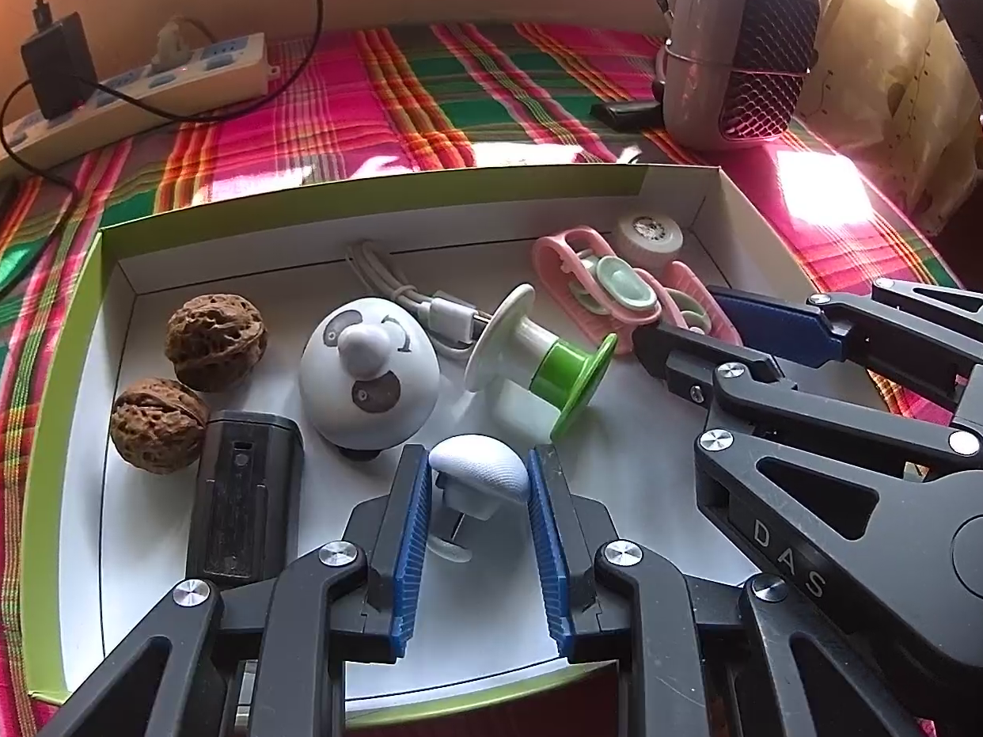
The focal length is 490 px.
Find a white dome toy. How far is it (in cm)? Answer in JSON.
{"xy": [369, 374], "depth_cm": 12.3}
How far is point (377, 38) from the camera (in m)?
0.338
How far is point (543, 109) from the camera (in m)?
0.270
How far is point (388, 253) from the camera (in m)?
0.170
